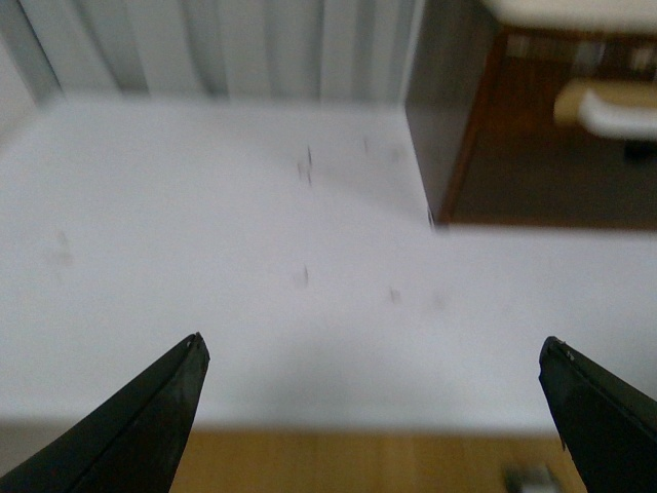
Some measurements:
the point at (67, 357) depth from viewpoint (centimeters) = 31.8
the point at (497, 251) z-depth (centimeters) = 41.9
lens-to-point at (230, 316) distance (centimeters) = 35.0
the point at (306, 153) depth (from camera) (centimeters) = 53.3
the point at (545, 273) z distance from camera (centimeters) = 40.1
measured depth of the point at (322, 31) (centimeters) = 54.6
